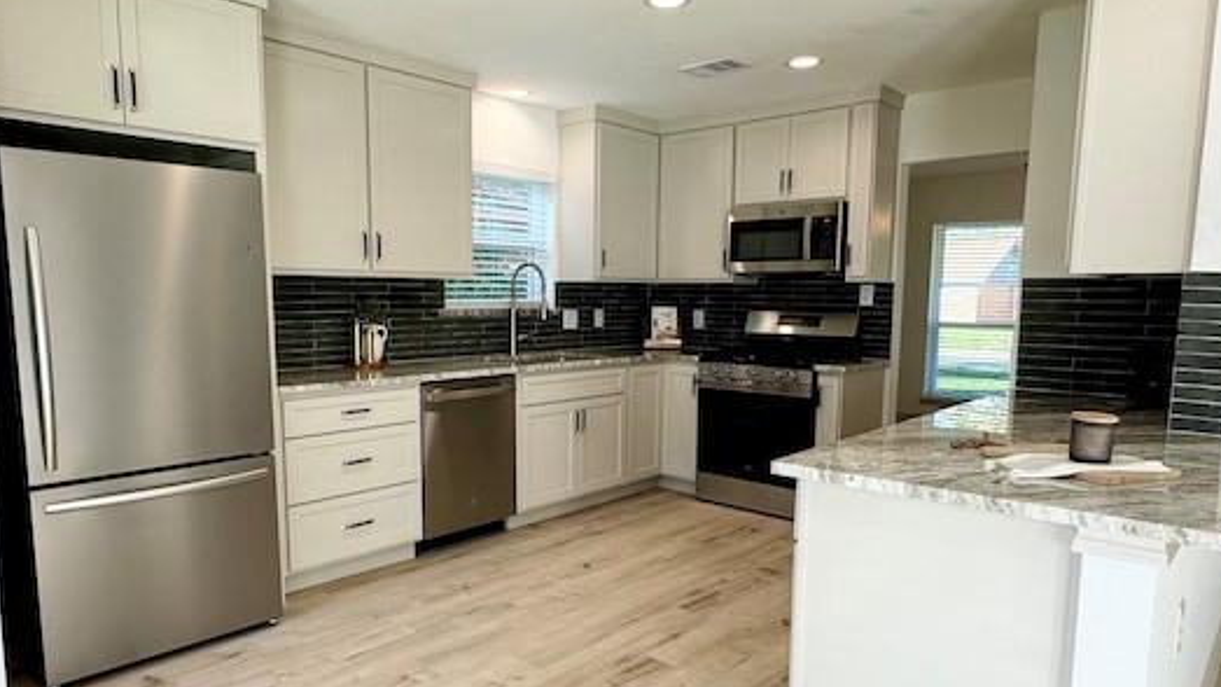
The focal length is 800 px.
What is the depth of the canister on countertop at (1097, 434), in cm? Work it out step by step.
Endpoints: (1093, 411), (1093, 464)
True size: about 11.8 cm
Apparent size = 464 - 411 = 53 px
Depth = focal length * true size / apparent size = 800 * 11.8 / 53 = 178.1 cm
